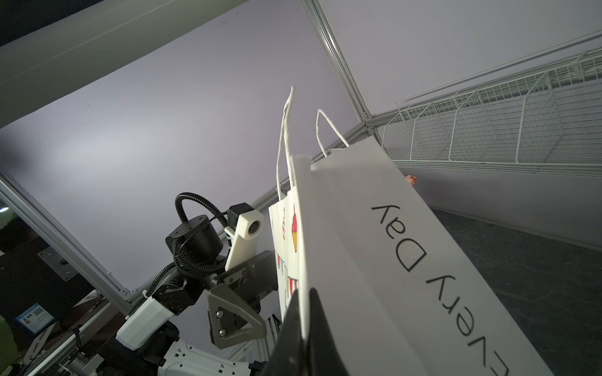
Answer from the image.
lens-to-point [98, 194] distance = 61.8 cm
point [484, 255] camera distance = 56.8 cm
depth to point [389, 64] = 63.7 cm
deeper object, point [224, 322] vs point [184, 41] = point [184, 41]
